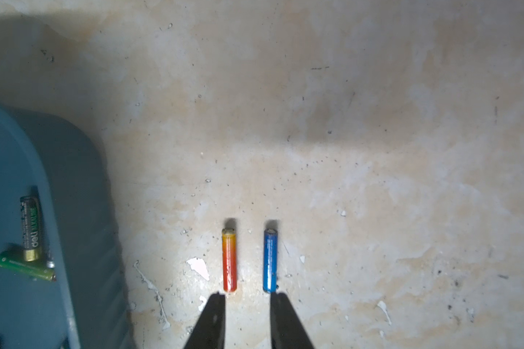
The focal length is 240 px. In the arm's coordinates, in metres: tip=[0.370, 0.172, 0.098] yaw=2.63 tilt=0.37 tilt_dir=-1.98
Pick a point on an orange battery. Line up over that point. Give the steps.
Orange battery: pixel (230, 261)
Where the gripper would land: (241, 231)
Gap right in the picture ≈ -0.009 m
Gap up in the picture ≈ -0.017 m
Picture right, in the arm's axes = (cos(yaw), sin(yaw)) = (cos(2.63), sin(2.63)) = (-0.872, 0.490)
Picture up, in the arm's axes = (-sin(yaw), cos(yaw)) = (-0.490, -0.872)
Move = gap right × picture right + gap up × picture up = -0.009 × (-0.872, 0.490) + (-0.017) × (-0.490, -0.872) = (0.016, 0.010) m
Target = tip + move = (0.370, 0.172) + (0.016, 0.010) = (0.386, 0.182) m
Length of the move = √(0.016² + 0.010²) = 0.019 m
Lined up to begin with (within 0.02 m)? 0.019 < 0.02, so yes
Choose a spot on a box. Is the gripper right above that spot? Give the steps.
Box: pixel (84, 219)
Where the gripper would land: (241, 231)
Gap right in the picture ≈ -0.089 m
Gap up in the picture ≈ 0.020 m
Picture right, in the arm's axes = (cos(yaw), sin(yaw)) = (cos(2.63), sin(2.63)) = (-0.872, 0.490)
Picture up, in the arm's axes = (-sin(yaw), cos(yaw)) = (-0.490, -0.872)
Move = gap right × picture right + gap up × picture up = -0.089 × (-0.872, 0.490) + 0.020 × (-0.490, -0.872) = (0.068, -0.061) m
Target = tip + move = (0.370, 0.172) + (0.068, -0.061) = (0.438, 0.111) m
Length of the move = √(0.068² + (-0.061)²) = 0.091 m
Lined up (within 0.02 m)? 0.091 ≥ 0.02, so no
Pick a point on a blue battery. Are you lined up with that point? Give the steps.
Blue battery: pixel (270, 261)
Where the gripper would land: (241, 231)
Gap right in the picture ≈ 0.020 m
Gap up in the picture ≈ -0.017 m
Picture right, in the arm's axes = (cos(yaw), sin(yaw)) = (cos(2.63), sin(2.63)) = (-0.872, 0.490)
Picture up, in the arm's axes = (-sin(yaw), cos(yaw)) = (-0.490, -0.872)
Move = gap right × picture right + gap up × picture up = 0.020 × (-0.872, 0.490) + (-0.017) × (-0.490, -0.872) = (-0.009, 0.025) m
Target = tip + move = (0.370, 0.172) + (-0.009, 0.025) = (0.361, 0.197) m
Length of the move = √((-0.009)² + 0.025²) = 0.027 m
Lined up (within 0.02 m)? 0.027 ≥ 0.02, so no
